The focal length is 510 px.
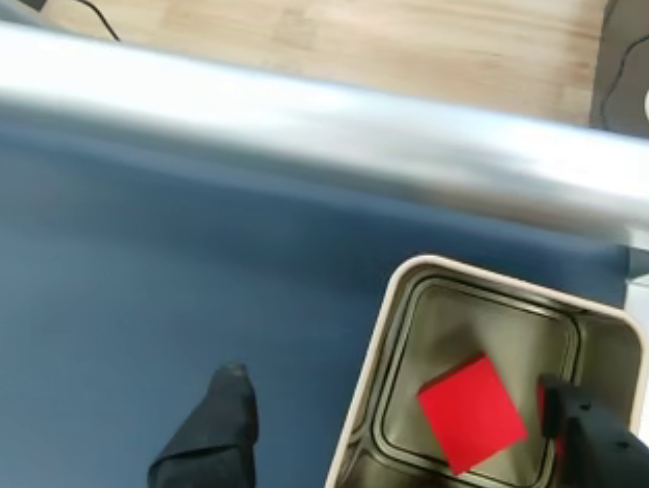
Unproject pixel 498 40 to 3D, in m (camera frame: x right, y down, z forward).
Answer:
(0.318, -0.375, 0.869)

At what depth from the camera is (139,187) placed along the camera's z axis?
228 mm

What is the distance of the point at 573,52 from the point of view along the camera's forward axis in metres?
0.839

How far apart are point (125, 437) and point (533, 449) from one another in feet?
0.508

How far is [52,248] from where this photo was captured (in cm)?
23.6

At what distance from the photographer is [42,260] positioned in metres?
0.237

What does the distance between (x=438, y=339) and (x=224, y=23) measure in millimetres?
930

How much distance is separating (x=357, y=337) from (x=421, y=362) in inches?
1.06

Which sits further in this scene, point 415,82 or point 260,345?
point 415,82

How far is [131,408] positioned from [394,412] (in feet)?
0.334

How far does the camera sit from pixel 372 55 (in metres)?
0.916

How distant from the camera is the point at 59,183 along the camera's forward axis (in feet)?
0.774

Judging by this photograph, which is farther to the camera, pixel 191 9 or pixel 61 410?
pixel 191 9

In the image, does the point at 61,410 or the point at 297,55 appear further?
the point at 297,55

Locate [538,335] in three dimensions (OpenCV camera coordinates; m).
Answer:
(0.082, 0.036, 0.190)

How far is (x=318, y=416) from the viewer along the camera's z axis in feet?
0.686

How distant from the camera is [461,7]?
0.890 metres

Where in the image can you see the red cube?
[473, 418]
